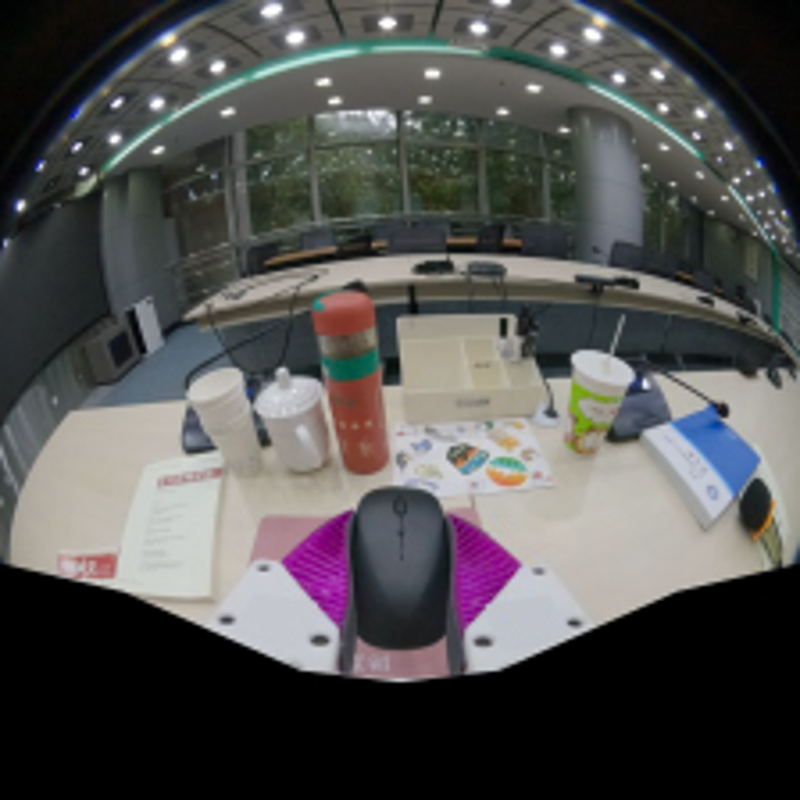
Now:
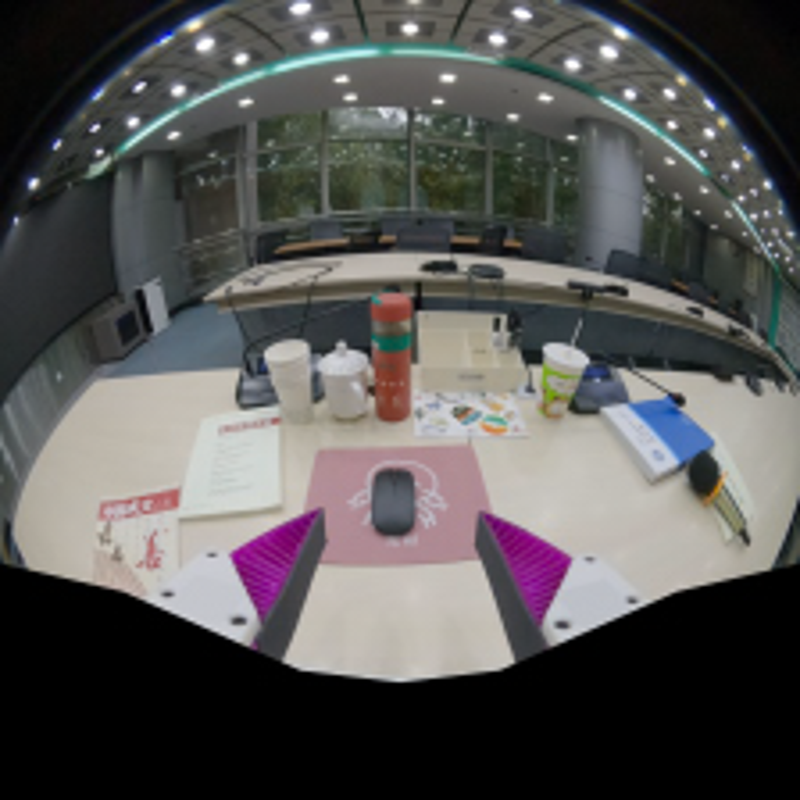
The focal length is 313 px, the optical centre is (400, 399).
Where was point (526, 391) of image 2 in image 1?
[547, 415]
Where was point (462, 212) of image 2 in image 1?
[458, 212]
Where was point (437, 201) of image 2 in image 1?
[433, 206]
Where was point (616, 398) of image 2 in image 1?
[656, 416]
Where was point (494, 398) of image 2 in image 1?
[505, 429]
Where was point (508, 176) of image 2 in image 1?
[503, 176]
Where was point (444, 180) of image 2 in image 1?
[438, 183]
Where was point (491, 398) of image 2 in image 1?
[500, 430]
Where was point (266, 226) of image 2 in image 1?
[260, 238]
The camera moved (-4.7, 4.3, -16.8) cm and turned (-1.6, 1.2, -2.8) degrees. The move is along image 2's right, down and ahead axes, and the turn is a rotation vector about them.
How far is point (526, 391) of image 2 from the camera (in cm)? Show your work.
Match in image 1: (547, 415)
Lens distortion: too large to triangulate
Estimated depth ≈ 65.6 cm
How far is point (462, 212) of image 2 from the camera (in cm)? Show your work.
Match in image 1: (458, 212)
Lens distortion: too large to triangulate
Estimated depth ≈ 447.2 cm
